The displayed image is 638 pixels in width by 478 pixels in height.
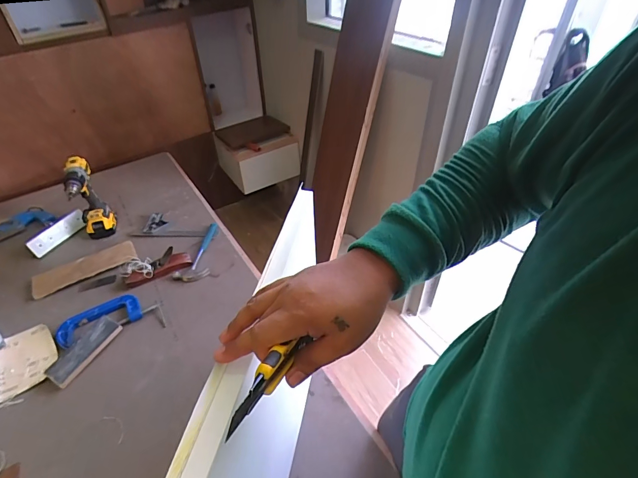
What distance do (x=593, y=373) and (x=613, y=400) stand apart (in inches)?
0.50

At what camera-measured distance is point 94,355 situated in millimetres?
772

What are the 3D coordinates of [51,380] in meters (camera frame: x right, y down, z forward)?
(-0.598, 0.316, 0.733)

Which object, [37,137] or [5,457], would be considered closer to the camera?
[5,457]

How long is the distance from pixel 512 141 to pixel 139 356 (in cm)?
80.4

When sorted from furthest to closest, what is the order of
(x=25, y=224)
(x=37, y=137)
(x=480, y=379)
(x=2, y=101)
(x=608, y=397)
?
(x=37, y=137) > (x=2, y=101) > (x=25, y=224) > (x=480, y=379) > (x=608, y=397)

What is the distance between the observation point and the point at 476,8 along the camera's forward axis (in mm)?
876

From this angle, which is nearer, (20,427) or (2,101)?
(20,427)

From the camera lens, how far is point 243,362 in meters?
0.336

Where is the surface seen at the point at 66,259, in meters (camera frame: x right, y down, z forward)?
(-0.828, 0.066, 1.084)

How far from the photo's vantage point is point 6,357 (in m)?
0.771

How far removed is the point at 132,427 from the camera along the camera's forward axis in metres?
0.684

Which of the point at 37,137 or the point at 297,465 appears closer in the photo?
the point at 297,465

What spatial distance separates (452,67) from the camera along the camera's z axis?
1008 millimetres

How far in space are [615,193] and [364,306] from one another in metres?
0.172

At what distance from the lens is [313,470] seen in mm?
653

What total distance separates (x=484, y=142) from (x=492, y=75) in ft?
2.447

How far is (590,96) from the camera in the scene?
0.250 metres

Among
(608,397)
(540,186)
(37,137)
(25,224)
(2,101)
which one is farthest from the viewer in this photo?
(37,137)

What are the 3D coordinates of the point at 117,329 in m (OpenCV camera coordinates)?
(-0.494, 0.222, 0.824)

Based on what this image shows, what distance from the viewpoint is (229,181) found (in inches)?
69.80

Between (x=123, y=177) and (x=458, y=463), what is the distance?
4.304 ft

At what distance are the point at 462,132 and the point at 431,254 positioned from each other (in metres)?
0.871
